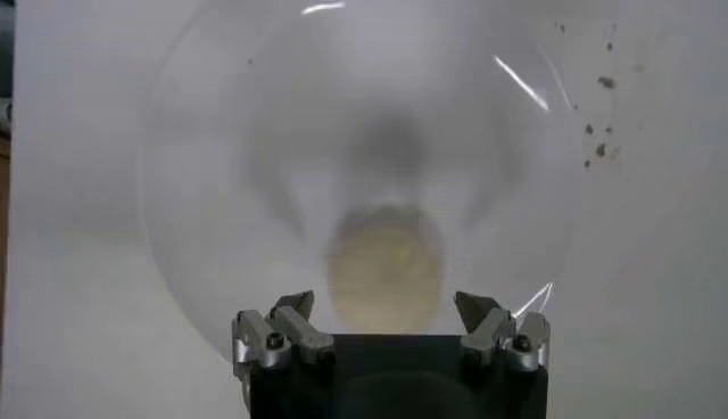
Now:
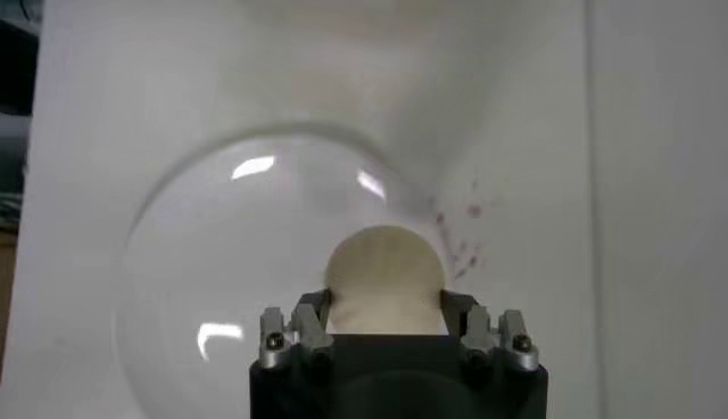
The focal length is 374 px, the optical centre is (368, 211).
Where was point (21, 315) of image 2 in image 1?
[20, 189]
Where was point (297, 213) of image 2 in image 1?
[376, 68]
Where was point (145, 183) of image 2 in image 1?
[171, 18]
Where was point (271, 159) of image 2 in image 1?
out of view
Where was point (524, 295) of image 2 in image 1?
[669, 196]
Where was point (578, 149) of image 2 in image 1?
out of view
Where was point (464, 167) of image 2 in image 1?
[602, 17]
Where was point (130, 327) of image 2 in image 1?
[159, 211]
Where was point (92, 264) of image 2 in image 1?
[107, 126]
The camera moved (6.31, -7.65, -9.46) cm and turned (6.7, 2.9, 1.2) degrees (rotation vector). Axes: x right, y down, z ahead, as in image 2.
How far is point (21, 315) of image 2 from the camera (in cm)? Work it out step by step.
Same point in image 1: (20, 189)
Lens distortion: small
Without the rotation = (20, 189) rotated by (-6.7, -2.9, -1.2) degrees = (-17, 241)
Shift in y = 241 - 315 = -74 px
Pixels from centre = 241 - 211 = 30 px
Depth = (focal length * move down - pixels from centre * move ahead) / shift = (374 * (-7.65) - 30 * (-9.46)) / (-74) = (-2861.1 - (-283.8)) / (-74) = -2577.3 / (-74) = 34.8 cm
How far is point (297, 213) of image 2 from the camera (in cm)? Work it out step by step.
Same point in image 1: (376, 68)
Lens distortion: small
Without the rotation = (376, 68) rotated by (-6.7, -2.9, -1.2) degrees = (355, 116)
Shift in y = 116 - 213 = -97 px
Pixels from centre = 116 - 211 = -95 px
Depth = (focal length * move down - pixels from centre * move ahead) / shift = (374 * (-7.65) - (-95) * (-9.46)) / (-97) = (-2861.1 - 898.7) / (-97) = -3759.8 / (-97) = 38.8 cm
